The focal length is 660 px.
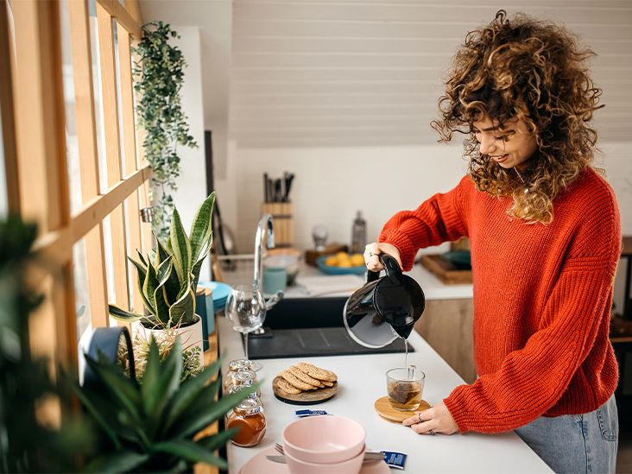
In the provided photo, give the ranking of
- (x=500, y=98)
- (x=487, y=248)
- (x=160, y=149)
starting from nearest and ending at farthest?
1. (x=500, y=98)
2. (x=487, y=248)
3. (x=160, y=149)

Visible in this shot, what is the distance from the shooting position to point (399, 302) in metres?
1.54

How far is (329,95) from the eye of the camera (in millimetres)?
3553

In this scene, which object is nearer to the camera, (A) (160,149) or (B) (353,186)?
(A) (160,149)

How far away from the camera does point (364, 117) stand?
3.75 metres

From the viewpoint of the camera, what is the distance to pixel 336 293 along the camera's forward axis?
300 centimetres

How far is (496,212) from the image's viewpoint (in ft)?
5.60

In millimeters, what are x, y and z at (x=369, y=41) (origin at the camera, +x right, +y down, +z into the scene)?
(261, -960, 3236)

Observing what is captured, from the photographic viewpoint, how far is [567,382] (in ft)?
4.74

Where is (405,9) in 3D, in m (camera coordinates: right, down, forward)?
(0.42, -1.07, 3.11)

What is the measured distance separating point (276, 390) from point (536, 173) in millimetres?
859

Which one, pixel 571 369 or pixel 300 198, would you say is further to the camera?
pixel 300 198

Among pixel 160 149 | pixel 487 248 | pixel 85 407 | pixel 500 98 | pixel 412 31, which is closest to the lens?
pixel 85 407

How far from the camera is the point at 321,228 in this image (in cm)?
390

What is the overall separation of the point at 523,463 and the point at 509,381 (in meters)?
0.17

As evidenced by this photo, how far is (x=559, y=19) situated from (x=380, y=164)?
1.27 meters

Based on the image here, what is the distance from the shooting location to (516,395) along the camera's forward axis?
4.76 ft

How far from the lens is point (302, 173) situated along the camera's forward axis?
3.92 metres

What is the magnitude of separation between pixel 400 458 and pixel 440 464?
9cm

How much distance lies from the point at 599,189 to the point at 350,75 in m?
2.14

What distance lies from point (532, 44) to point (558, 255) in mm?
471

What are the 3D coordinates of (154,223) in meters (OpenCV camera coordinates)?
(-0.57, -0.05, 2.32)

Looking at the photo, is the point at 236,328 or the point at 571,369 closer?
the point at 571,369
